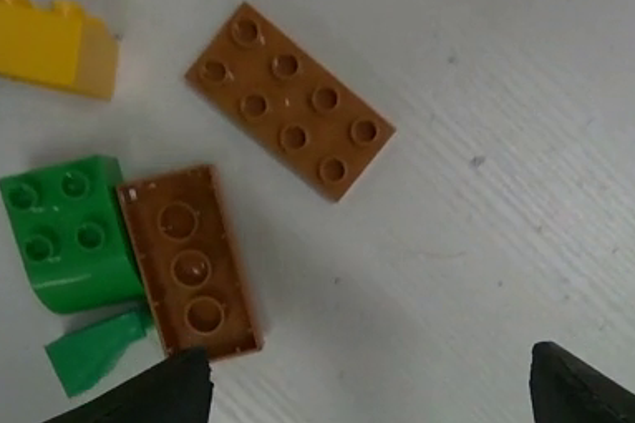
Would a gripper nudging the yellow brick at <60, 47> straight to the image's vertical midline push it left or right? Format: JSON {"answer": "right"}
Which should a helper touch first if told to work through the objects from left to right in this photo, the yellow brick at <60, 47> or the brown lego at <292, 105>? Format: JSON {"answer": "the yellow brick"}
